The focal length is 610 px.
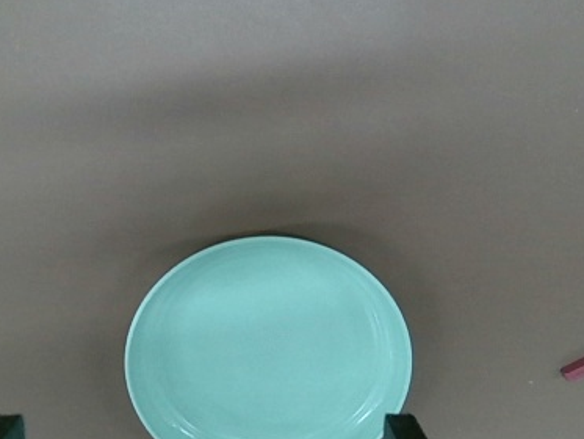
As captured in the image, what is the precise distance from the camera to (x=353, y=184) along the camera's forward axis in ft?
1.34

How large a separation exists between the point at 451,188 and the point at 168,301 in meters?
0.21

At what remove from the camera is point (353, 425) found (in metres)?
0.45

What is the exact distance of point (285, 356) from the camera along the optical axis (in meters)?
0.44

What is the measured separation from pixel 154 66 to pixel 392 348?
9.75 inches

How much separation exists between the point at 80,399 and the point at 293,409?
0.16m

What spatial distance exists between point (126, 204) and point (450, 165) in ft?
0.71

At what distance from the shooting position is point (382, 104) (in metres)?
0.39

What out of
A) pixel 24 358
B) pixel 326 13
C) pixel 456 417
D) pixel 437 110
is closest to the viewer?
pixel 326 13

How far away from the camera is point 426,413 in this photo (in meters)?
0.47

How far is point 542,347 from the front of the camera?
0.46m

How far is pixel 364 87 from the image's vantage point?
0.39m

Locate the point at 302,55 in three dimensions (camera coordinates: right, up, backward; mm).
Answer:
(7, 103, -380)

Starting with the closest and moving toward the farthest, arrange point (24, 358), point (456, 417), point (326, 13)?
point (326, 13), point (24, 358), point (456, 417)

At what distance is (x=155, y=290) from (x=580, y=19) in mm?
319

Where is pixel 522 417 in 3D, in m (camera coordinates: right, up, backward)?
(0.173, -0.150, -0.477)

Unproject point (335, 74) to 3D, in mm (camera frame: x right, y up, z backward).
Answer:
(27, 92, -386)

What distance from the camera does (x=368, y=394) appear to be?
445mm

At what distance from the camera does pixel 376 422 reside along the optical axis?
44.2cm

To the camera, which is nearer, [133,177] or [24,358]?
[133,177]

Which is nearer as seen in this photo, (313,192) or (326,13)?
(326,13)

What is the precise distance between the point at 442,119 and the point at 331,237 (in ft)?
0.35
